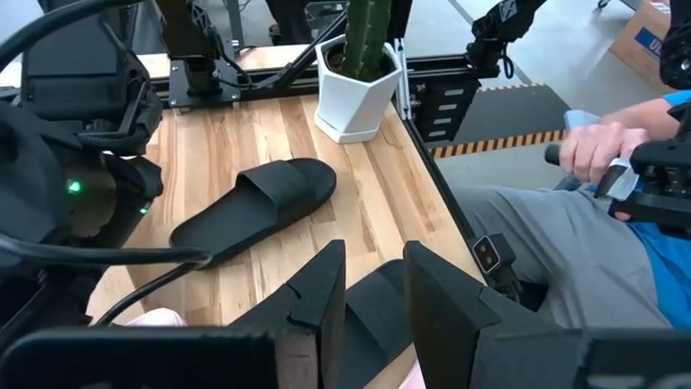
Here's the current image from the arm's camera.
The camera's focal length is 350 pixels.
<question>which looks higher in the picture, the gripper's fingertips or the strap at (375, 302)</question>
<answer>In the picture, the gripper's fingertips appear higher than the strap at (375, 302).</answer>
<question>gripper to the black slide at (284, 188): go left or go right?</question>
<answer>Left, I think.</answer>
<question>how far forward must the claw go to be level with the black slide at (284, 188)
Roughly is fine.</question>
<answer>Something like 37 centimeters.</answer>
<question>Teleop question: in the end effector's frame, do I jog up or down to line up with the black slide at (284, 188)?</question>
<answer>You'd move down.</answer>
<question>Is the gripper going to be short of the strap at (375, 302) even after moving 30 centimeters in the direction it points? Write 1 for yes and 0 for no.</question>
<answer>0</answer>
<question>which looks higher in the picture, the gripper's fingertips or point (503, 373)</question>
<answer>In the picture, the gripper's fingertips appear higher than point (503, 373).</answer>
